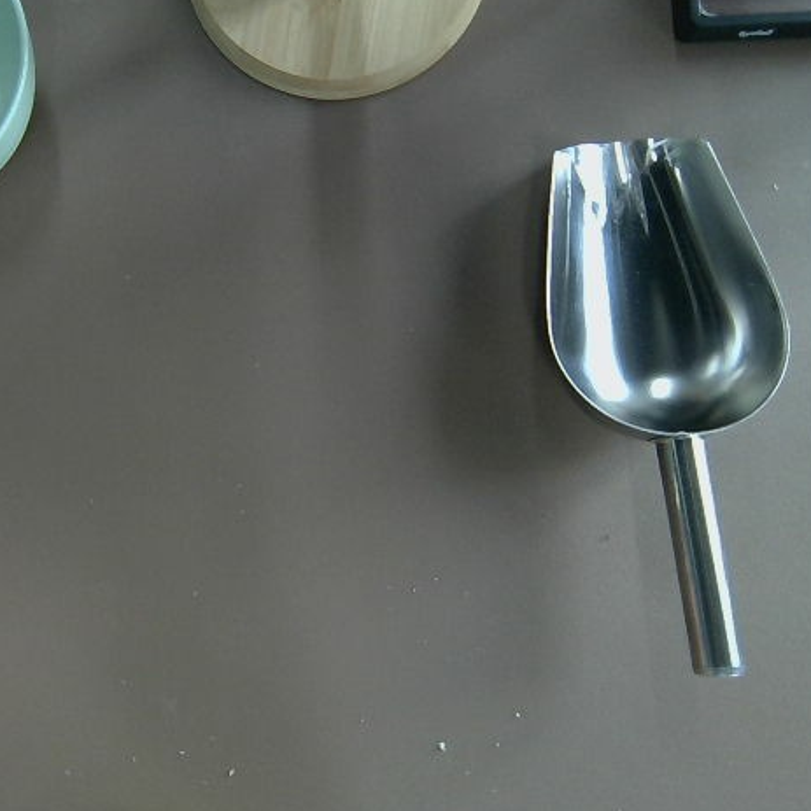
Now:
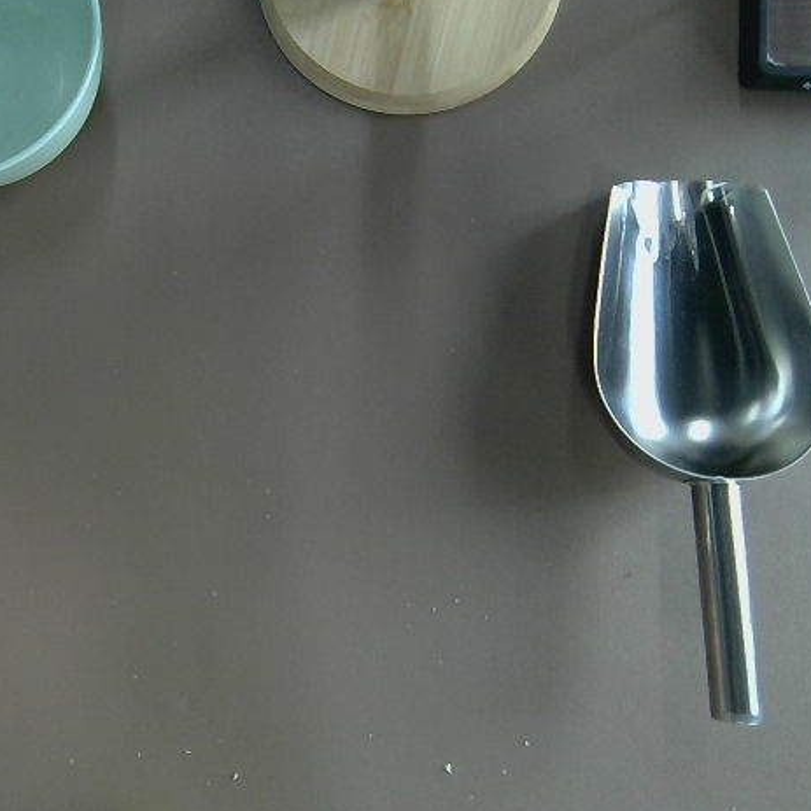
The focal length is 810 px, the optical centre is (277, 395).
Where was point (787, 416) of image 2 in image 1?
[746, 365]
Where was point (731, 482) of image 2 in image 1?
[694, 436]
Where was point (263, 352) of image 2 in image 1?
[223, 349]
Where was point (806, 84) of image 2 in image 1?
[741, 33]
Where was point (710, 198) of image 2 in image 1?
[653, 158]
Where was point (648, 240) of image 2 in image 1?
[595, 204]
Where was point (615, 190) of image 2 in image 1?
[558, 156]
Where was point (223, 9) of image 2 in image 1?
[154, 10]
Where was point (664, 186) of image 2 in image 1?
[607, 148]
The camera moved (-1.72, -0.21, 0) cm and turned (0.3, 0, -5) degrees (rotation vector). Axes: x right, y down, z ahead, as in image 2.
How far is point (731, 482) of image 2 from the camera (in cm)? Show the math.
Match in image 1: (694, 436)
Lens distortion: small
Without the rotation = (694, 436) rotated by (-0.3, 0, 5) degrees = (689, 476)
Disparity in x = 689 - 731 = -42 px
Pixels from centre = 689 - 277 = 412 px
Depth = (focal length × move right - pixels from centre × move ahead) / disparity = (810 × (-1.72) - 412 × 0) / (-42) = (-1393.2 - 0) / (-42) = -1393.2 / (-42) = 33.2 cm
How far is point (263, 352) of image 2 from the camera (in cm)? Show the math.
Match in image 1: (223, 349)
Lens distortion: small
Without the rotation = (223, 349) rotated by (-0.3, 0, 5) degrees = (227, 349)
Disparity in x = 227 - 263 = -36 px
Pixels from centre = 227 - 277 = -50 px
Depth = (focal length × move right - pixels from centre × move ahead) / disparity = (810 × (-1.72) - (-50) × 0) / (-36) = (-1393.2 - 0) / (-36) = -1393.2 / (-36) = 38.7 cm
